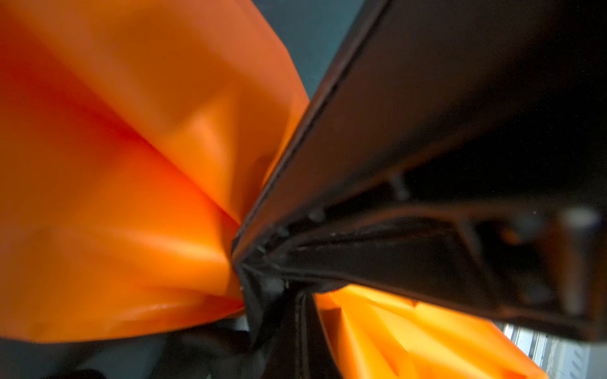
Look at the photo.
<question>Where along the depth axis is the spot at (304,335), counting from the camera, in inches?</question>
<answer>about 2.7in</answer>
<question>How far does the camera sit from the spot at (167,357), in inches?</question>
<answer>about 4.4in</answer>
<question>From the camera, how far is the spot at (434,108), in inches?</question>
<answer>about 1.1in</answer>
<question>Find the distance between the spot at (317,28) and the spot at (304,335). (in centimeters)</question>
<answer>about 19.2cm</answer>
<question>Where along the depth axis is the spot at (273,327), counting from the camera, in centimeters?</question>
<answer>about 8.7cm</answer>
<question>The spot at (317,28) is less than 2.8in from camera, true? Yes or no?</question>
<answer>no</answer>
